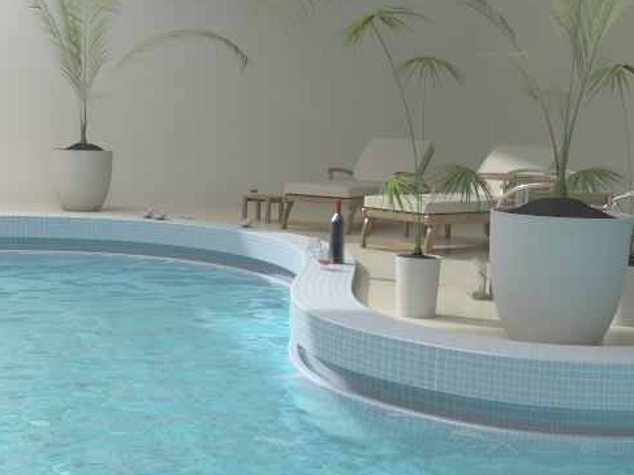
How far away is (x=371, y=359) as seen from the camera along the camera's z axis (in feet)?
17.8

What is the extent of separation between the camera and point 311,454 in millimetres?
4576

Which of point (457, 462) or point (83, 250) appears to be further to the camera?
point (83, 250)

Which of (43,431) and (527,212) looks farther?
(527,212)

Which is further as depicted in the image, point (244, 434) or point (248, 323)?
point (248, 323)

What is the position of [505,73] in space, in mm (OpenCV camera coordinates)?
(2323, -2032, 14551)

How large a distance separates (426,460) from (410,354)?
0.75 meters

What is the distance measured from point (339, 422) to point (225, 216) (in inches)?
279

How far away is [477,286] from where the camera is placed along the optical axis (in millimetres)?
7612

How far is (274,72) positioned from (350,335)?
862cm

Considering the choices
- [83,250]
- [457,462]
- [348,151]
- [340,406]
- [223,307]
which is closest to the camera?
[457,462]

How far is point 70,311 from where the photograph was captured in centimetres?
750

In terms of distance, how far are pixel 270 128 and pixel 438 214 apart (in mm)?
4966

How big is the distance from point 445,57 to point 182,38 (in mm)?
3391

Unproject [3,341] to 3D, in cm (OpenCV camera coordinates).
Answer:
(-178, 59, 645)

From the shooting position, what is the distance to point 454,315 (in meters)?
6.46

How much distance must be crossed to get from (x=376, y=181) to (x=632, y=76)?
294cm

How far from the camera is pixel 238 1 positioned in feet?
44.3

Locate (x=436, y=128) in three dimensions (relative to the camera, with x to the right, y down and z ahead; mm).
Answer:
(1487, -1369, 14634)

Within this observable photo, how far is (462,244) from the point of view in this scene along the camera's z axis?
1022cm

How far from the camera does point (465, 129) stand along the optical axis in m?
14.8

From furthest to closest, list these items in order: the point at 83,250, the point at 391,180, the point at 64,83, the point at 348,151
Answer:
the point at 348,151 > the point at 64,83 > the point at 83,250 > the point at 391,180

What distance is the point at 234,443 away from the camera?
184 inches
